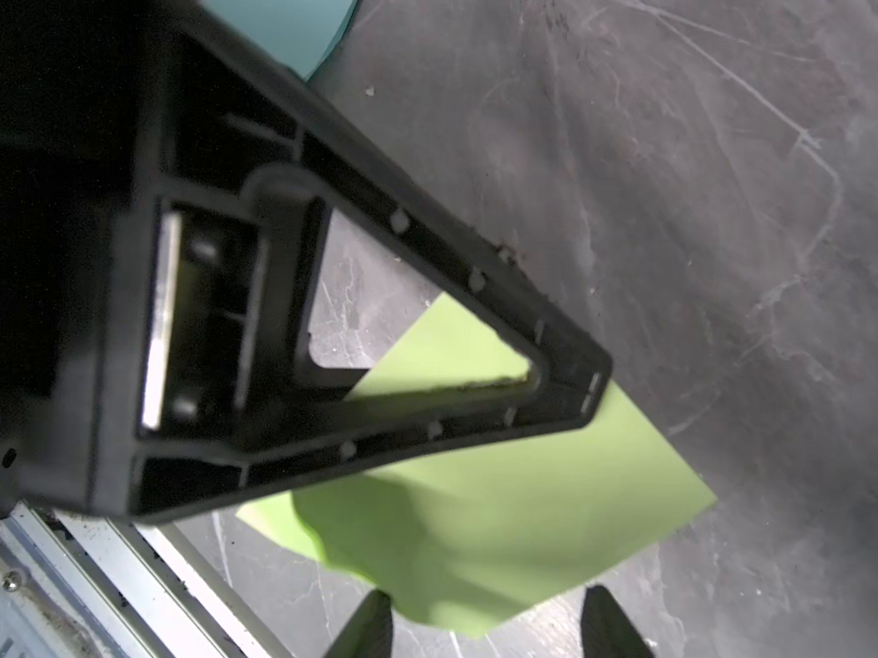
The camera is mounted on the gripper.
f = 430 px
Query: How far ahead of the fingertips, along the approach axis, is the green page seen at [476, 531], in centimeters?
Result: 0.6 centimeters
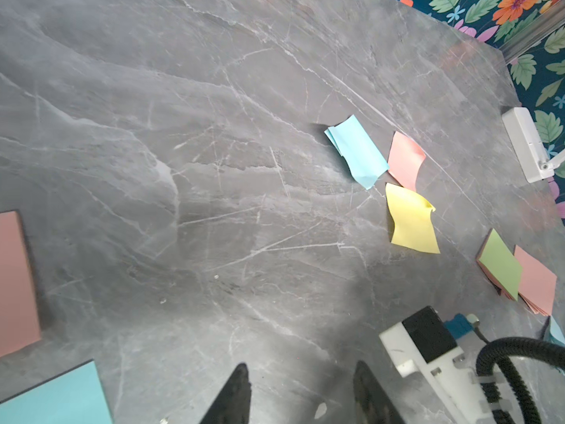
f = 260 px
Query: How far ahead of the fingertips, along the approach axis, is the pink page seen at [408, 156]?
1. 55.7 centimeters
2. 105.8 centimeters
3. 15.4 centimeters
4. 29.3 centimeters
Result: 4
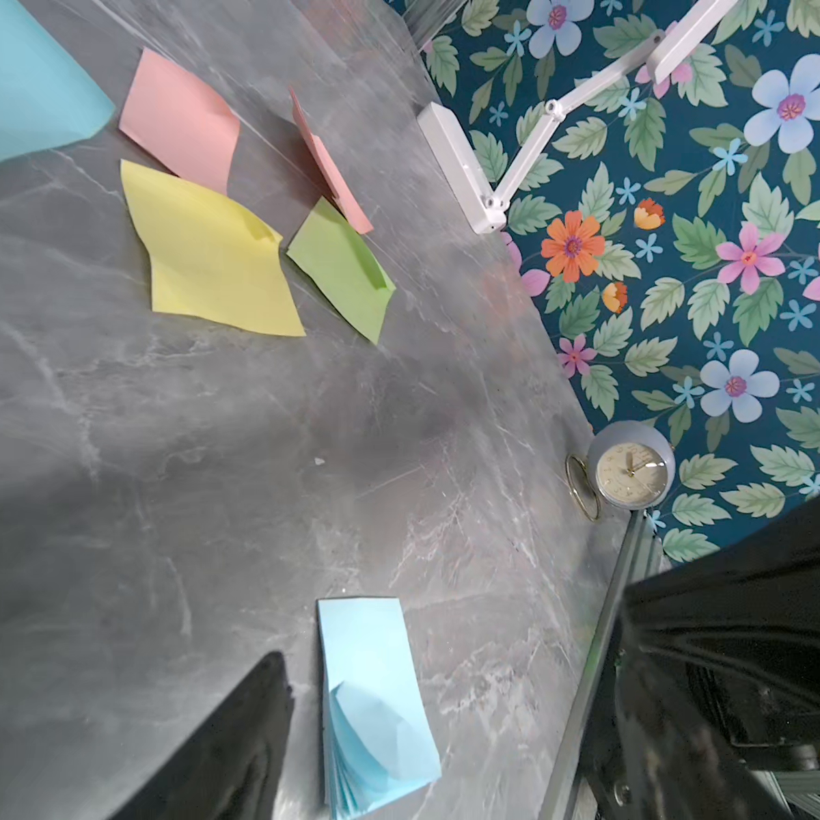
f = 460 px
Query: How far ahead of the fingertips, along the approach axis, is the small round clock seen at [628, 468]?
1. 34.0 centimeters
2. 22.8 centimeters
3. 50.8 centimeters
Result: 1
